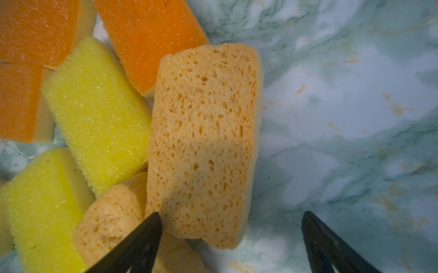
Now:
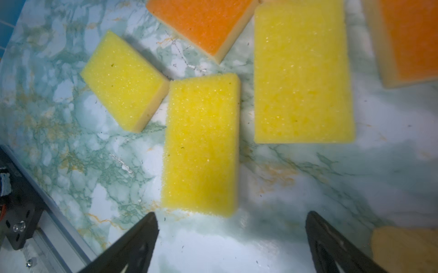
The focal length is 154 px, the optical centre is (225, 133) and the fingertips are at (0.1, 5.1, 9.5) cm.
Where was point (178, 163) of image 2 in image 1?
[37, 265]
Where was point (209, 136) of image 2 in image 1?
[52, 220]
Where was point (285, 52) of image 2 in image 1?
[84, 110]
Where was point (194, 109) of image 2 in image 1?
[30, 203]
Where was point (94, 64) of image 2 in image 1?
out of view
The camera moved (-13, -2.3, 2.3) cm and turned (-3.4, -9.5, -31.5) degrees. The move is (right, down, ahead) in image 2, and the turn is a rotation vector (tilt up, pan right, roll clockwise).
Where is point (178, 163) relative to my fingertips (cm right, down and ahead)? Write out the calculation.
Same point in image 1: (37, 265)
Lens distortion: small
With the camera's turn undone = (37, 265) rotated by (3.4, 9.5, 31.5) degrees = (65, 143)
Parallax in x = 65 - 178 = -113 px
Pixels from centre = 65 - 225 = -160 px
Depth = (focal length * move right - pixels from centre * move ahead) / parallax = (154 * (-13) - (-160) * 2.3) / (-113) = (-2002 - (-368)) / (-113) = -1634 / (-113) = 14.5 cm
Right of the camera: about -4.5 cm
Down from the camera: about 2.6 cm
From the fingertips = (right, down, depth) - fingertips = (-4.5, 2.6, 14.5) - (0.1, 5.1, 9.5) = (-4.6, -2.5, 5.0) cm
Between the fingers? no
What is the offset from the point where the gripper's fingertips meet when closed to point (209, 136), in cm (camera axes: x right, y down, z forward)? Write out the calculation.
Same point in image 1: (52, 220)
Lens distortion: small
With the camera's turn undone = (52, 220) rotated by (3.4, 9.5, 31.5) degrees = (89, 118)
Parallax in x = 89 - 209 = -120 px
Pixels from centre = 89 - 225 = -136 px
Depth = (focal length * move right - pixels from centre * move ahead) / parallax = (154 * (-13) - (-136) * 2.3) / (-120) = (-2002 - (-312.8)) / (-120) = -1689.2 / (-120) = 14.1 cm
Right of the camera = (x - centre x) * depth / focal length = (209 - 225) * 14.1 / 154 = -1.5 cm
Down from the camera = (y - centre y) * depth / focal length = (136 - 133) * 14.1 / 154 = 0.3 cm
From the fingertips = (right, down, depth) - fingertips = (-1.5, 0.3, 14.1) - (0.1, 5.1, 9.5) = (-1.6, -4.8, 4.6) cm
Between the fingers? no
